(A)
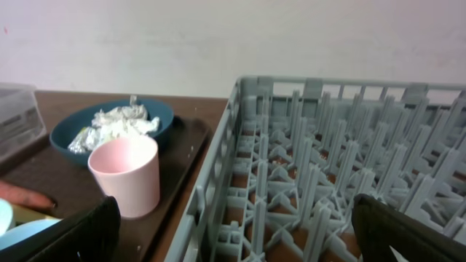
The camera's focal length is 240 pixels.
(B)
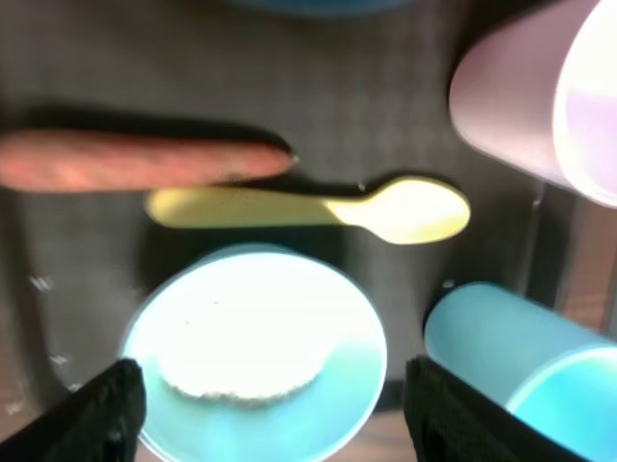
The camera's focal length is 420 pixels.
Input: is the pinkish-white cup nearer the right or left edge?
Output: Right.
